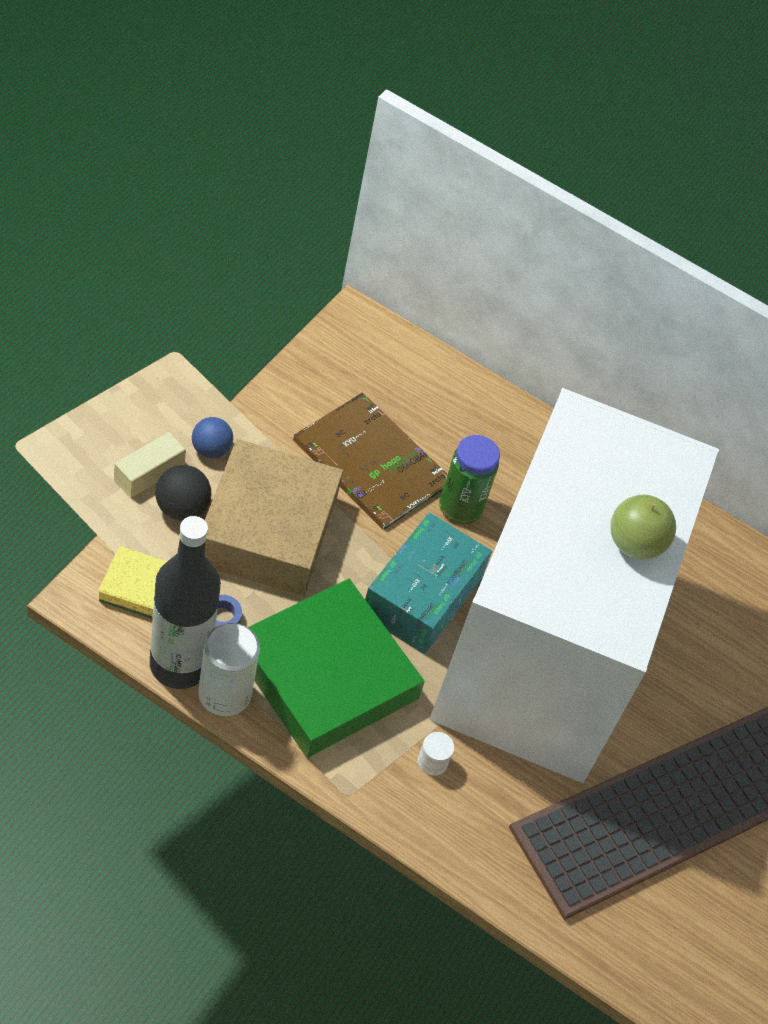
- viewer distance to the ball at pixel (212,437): 2.2 m
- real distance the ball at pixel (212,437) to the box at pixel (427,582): 0.4 m
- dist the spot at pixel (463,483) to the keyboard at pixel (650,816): 0.5 m
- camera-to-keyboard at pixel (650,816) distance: 2.1 m
